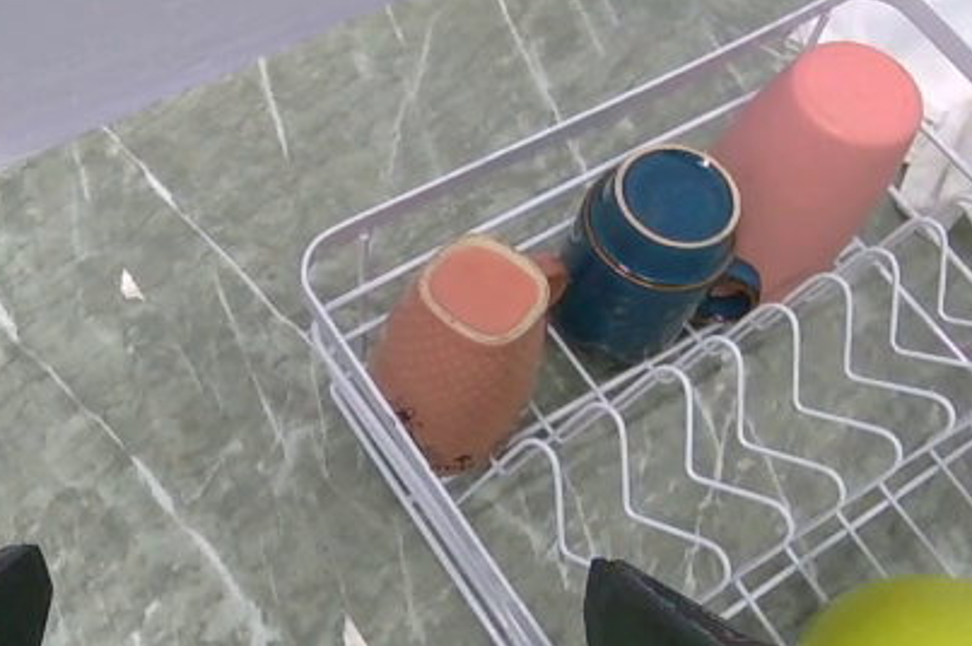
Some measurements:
Sliding the pink cup seen at (814, 155) straight sideways in the image until it meets the dark navy cup seen at (652, 263), which direction would it travel: right or left? -> left
Would a left-to-right scan of this photo reach the dark navy cup seen at (652, 263) before the pink cup seen at (814, 155)? -> yes
Cropping away the lower part of the picture bit by bit, which of the pink cup seen at (814, 155) or the dark navy cup seen at (652, 263) is the last to remain? -> the pink cup
